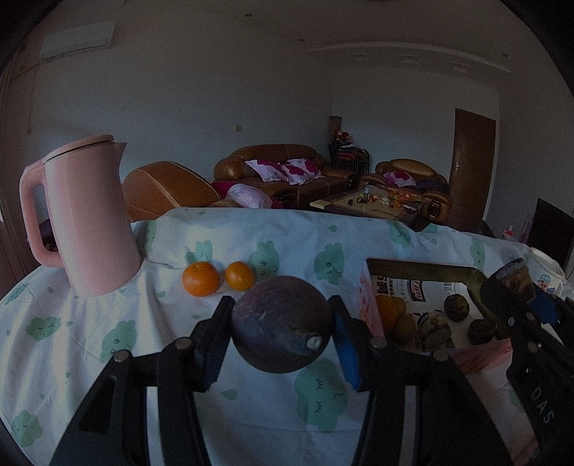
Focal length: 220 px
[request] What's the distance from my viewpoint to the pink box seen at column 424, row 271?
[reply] 0.8 feet
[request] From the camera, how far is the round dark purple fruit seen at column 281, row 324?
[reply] 0.3 feet
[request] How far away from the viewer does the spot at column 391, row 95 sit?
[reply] 10.4 feet
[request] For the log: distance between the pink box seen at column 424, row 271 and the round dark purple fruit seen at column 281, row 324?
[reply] 0.9 feet
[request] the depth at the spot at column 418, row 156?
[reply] 10.9 feet
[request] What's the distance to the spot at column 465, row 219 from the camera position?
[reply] 10.2 feet
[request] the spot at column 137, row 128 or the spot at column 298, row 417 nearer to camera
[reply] the spot at column 298, row 417
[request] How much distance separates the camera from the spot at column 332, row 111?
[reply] 13.3 feet
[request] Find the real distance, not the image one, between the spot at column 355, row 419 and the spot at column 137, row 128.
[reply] 8.1 feet
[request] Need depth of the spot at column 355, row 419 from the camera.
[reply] 0.4 feet
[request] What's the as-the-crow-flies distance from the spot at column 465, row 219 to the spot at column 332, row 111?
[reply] 11.8 feet
